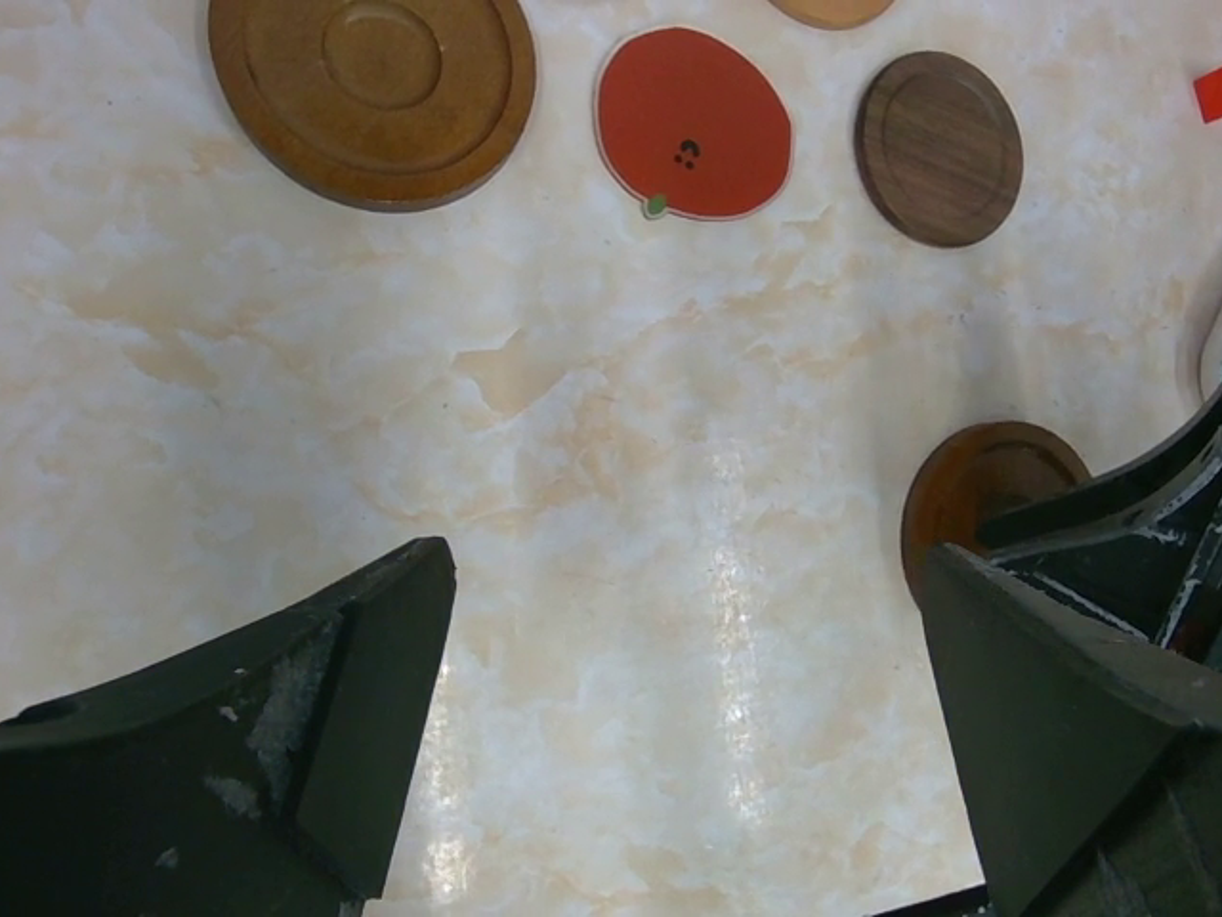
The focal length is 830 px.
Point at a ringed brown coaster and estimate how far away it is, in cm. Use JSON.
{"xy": [377, 86], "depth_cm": 29.3}
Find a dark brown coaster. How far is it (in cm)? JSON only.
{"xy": [1001, 467], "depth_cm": 38.5}
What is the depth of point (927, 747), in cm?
37.3
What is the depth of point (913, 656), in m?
0.372
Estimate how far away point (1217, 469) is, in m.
0.261
